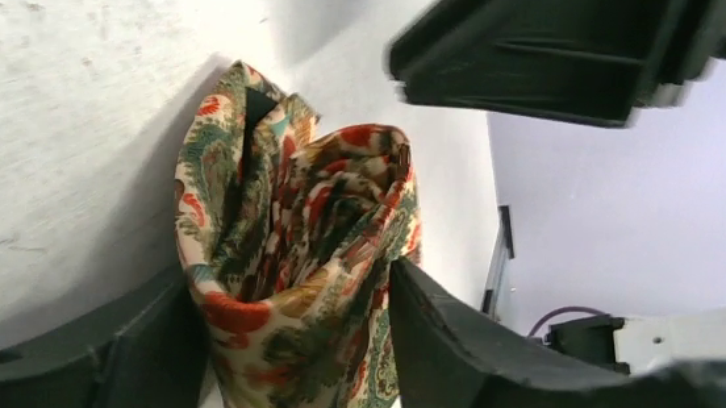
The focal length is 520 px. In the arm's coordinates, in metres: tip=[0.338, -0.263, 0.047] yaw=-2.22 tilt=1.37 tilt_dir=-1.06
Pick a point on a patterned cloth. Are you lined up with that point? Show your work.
Patterned cloth: pixel (292, 224)
Spot straight below the gripper: (300, 264)
Error right in the image: about 0.006 m
Error up in the image: about 0.014 m
Image right, in the arm's axes = (cos(yaw), sin(yaw)) = (cos(-2.22), sin(-2.22)) = (-0.605, -0.797)
Image up, in the arm's axes = (-sin(yaw), cos(yaw)) = (0.797, -0.605)
Move = error right * image right + error up * image up = 0.006 * (-0.605, -0.797) + 0.014 * (0.797, -0.605) = (0.008, -0.013) m
Goal = tip + move = (0.338, -0.263) + (0.008, -0.013) = (0.346, -0.276) m
Length of the move = sqrt(0.008^2 + (-0.013)^2) = 0.015 m
Lined up (within 0.02 m)? 0.015 < 0.02, so yes
